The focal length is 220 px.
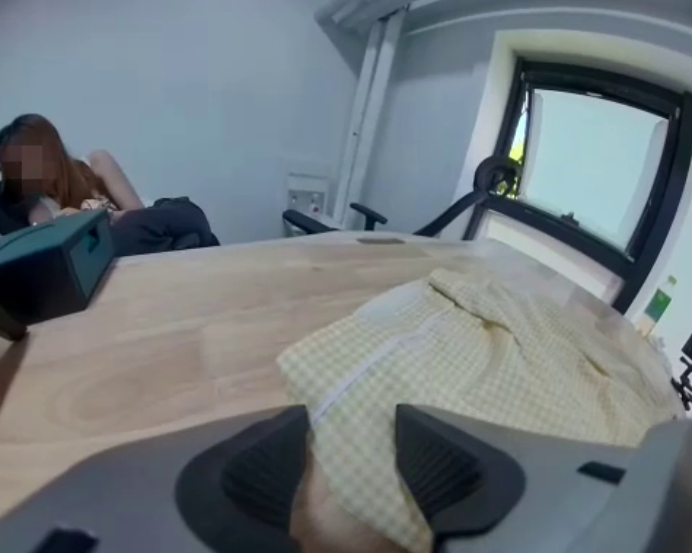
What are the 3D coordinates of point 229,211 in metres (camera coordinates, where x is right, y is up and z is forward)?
(-0.860, 0.494, 1.509)

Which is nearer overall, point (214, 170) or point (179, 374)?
point (179, 374)

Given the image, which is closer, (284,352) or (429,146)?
(284,352)

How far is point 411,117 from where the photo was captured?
122.9cm

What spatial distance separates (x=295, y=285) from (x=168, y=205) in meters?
0.69

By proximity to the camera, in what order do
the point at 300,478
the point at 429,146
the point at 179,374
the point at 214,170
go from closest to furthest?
the point at 300,478
the point at 179,374
the point at 429,146
the point at 214,170

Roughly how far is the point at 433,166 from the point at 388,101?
70.5cm

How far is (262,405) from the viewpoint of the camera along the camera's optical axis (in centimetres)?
10.8

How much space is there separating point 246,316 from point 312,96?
181.9 centimetres

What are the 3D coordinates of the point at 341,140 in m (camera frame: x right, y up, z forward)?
(-0.037, 1.087, 1.621)

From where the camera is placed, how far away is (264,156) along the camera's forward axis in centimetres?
143.9

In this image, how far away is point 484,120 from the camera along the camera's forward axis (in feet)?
2.92

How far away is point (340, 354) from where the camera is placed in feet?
0.48

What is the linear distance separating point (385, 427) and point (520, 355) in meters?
0.16

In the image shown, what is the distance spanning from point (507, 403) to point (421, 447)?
10.8cm

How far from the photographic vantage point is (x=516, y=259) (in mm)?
577

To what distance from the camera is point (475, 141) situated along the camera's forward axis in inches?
37.01

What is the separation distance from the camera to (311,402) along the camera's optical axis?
11.4cm

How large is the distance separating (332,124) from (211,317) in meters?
1.83

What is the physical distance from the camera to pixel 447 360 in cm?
15.9

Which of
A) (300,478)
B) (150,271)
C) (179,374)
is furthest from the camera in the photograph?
(150,271)

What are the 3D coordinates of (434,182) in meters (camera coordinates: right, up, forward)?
(0.499, 0.542, 1.160)

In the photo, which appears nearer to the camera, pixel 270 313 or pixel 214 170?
pixel 270 313
